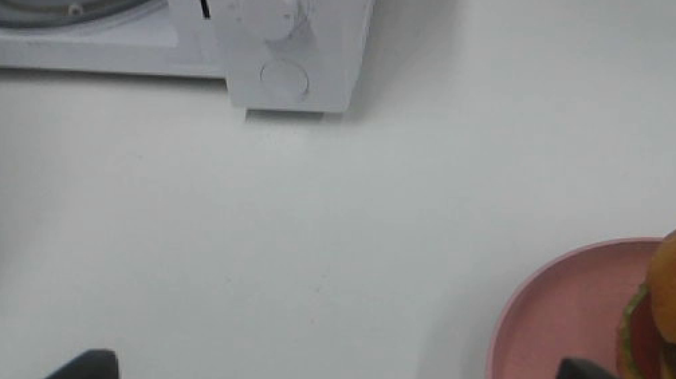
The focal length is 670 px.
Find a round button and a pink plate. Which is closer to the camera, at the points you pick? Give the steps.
Round button: pixel (270, 7), depth: about 42.9 cm
Pink plate: pixel (562, 312), depth: about 37.4 cm
Compare the depths: 37.4 < 42.9
Answer: pink plate
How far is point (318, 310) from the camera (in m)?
0.404
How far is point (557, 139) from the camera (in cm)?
48.4
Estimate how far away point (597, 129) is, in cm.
48.9
